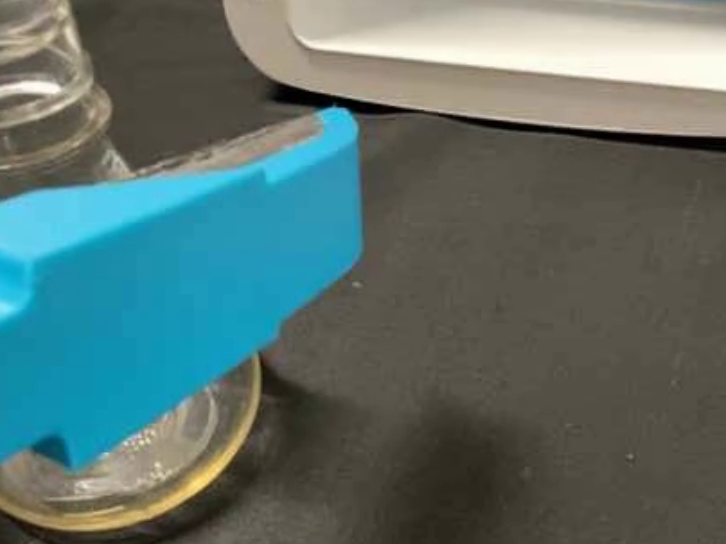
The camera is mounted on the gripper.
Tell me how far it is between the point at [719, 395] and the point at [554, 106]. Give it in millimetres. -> 157mm
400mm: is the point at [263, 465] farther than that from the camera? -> No
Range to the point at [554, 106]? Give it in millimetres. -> 350mm
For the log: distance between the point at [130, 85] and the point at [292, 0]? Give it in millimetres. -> 99mm
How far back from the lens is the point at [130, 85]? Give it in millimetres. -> 392mm
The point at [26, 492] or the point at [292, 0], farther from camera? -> The point at [292, 0]
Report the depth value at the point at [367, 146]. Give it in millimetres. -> 351mm
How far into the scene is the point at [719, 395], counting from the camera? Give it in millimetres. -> 247mm
